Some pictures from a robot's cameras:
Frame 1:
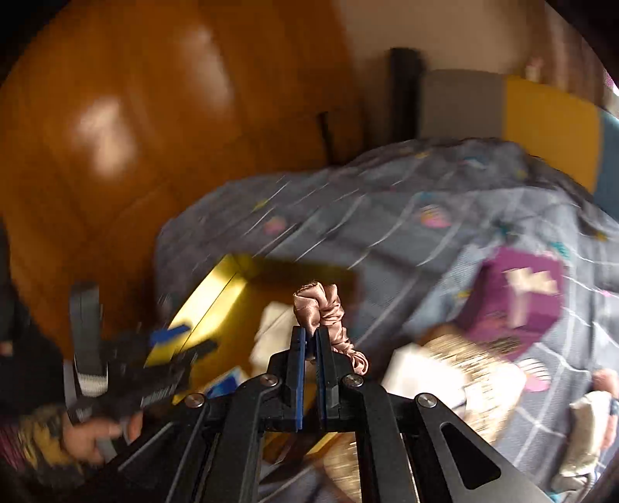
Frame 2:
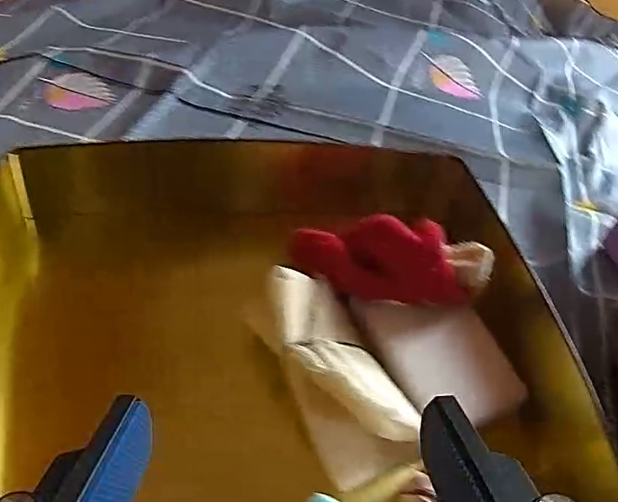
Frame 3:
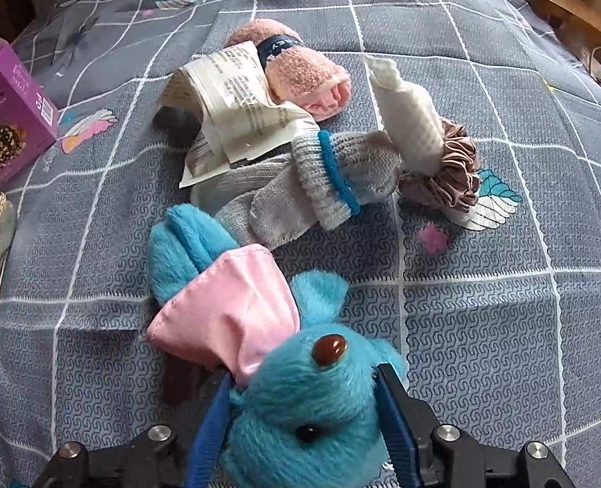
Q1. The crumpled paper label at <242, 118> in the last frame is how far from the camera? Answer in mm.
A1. about 166 millimetres

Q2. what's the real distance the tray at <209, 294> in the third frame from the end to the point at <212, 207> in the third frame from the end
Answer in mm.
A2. about 486 millimetres

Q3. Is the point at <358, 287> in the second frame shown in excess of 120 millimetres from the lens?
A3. yep

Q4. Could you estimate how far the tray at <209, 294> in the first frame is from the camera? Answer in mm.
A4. about 427 millimetres

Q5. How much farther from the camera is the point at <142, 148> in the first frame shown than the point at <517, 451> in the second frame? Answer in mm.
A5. 406 millimetres

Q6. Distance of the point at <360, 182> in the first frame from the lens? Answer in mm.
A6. about 598 millimetres

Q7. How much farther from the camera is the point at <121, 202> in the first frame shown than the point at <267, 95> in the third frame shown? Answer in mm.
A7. 484 millimetres

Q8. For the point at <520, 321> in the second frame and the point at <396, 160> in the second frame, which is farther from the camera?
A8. the point at <396, 160> in the second frame

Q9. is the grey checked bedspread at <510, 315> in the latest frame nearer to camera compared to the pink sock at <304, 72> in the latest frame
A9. yep

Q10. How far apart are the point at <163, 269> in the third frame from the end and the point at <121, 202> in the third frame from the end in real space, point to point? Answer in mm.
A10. about 390 millimetres

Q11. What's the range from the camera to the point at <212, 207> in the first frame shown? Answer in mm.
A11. about 796 millimetres

